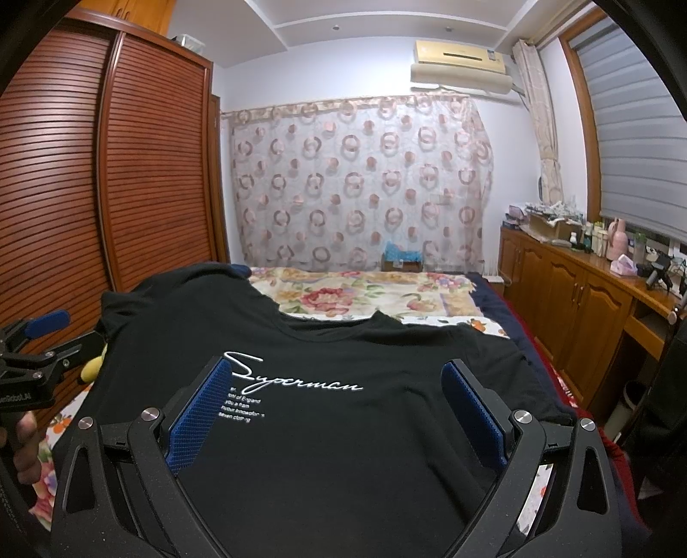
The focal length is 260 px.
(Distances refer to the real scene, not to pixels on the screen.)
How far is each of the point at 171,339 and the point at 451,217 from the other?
2.124 metres

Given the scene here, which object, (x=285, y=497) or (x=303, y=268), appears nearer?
(x=285, y=497)

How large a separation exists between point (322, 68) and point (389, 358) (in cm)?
240.0

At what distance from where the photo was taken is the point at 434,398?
0.278 meters

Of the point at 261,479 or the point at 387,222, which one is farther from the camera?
the point at 387,222

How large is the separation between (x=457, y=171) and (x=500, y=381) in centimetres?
202.6

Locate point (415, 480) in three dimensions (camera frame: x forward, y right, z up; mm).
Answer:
(180, 70, -173)

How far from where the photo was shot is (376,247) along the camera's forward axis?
2199 millimetres

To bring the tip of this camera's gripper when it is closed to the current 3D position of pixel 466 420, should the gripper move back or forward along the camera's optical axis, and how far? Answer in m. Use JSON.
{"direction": "back", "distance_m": 0.048}

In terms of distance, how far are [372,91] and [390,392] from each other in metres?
2.256

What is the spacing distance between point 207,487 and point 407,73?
2538 millimetres

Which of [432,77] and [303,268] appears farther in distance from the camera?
[303,268]

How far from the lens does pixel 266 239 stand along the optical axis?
2.313 meters

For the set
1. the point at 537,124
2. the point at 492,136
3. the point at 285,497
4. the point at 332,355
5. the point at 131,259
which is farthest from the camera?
the point at 492,136

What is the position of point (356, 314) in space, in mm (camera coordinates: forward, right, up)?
(1139, 86, -128)

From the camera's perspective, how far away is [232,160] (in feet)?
6.843

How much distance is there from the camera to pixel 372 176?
79.03 inches

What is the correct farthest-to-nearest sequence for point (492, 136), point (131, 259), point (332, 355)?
point (492, 136) > point (131, 259) > point (332, 355)

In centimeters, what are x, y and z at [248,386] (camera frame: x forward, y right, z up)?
(31.7, -11.5, -13.3)

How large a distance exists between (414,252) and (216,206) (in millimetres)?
1524

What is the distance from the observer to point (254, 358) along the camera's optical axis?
372 mm

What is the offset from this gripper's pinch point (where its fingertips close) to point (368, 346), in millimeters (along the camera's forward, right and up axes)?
(271, 48, -58)

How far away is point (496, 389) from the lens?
269 mm

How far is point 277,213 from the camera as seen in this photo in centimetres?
221.9

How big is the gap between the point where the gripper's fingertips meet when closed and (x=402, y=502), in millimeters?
159

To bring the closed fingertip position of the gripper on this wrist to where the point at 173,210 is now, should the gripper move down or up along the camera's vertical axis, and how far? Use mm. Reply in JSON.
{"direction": "up", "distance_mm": 381}

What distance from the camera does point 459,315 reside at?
3.449ft
